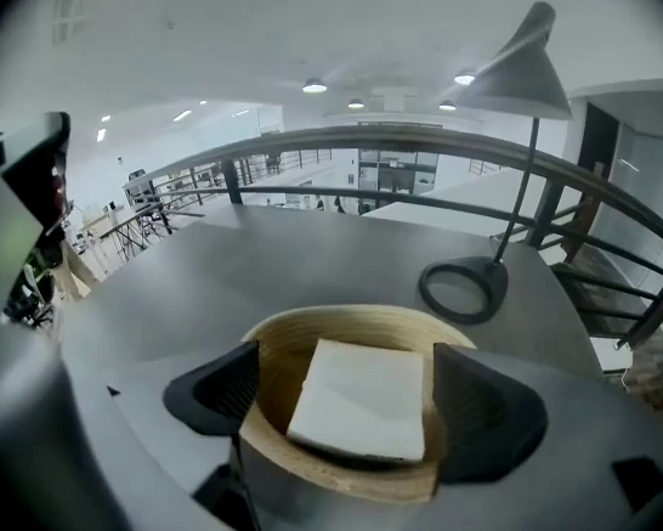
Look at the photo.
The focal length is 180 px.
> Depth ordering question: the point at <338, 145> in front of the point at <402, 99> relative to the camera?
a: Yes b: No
a: Yes
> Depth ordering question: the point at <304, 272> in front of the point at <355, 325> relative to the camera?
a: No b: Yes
a: No
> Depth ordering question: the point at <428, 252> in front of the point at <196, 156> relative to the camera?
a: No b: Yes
b: Yes
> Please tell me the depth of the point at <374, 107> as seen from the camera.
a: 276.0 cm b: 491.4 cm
b: 491.4 cm
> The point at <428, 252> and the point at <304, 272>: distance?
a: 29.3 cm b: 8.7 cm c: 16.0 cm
a: 29.3 cm
